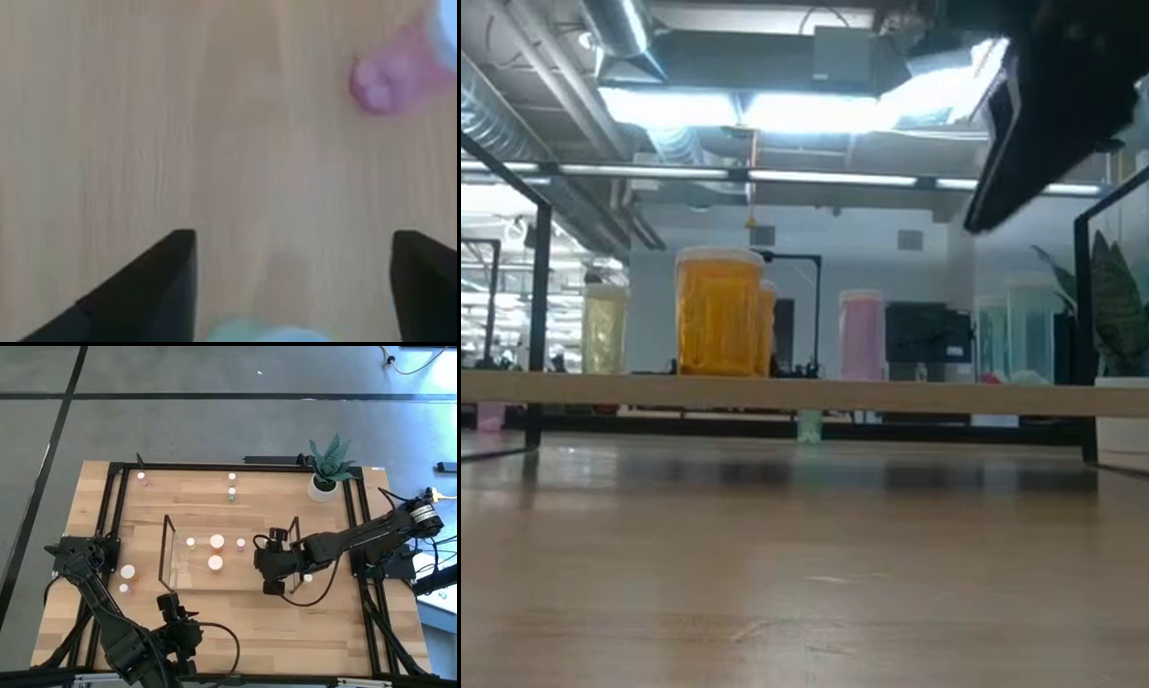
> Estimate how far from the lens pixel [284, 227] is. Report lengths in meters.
0.194m
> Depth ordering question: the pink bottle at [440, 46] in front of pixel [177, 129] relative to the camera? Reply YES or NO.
YES
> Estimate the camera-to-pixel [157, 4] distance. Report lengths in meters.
0.198m
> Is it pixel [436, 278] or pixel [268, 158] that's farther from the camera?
pixel [268, 158]
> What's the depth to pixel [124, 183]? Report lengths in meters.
0.186m
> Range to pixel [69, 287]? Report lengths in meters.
0.177m
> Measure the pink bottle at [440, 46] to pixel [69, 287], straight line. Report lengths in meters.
0.124m
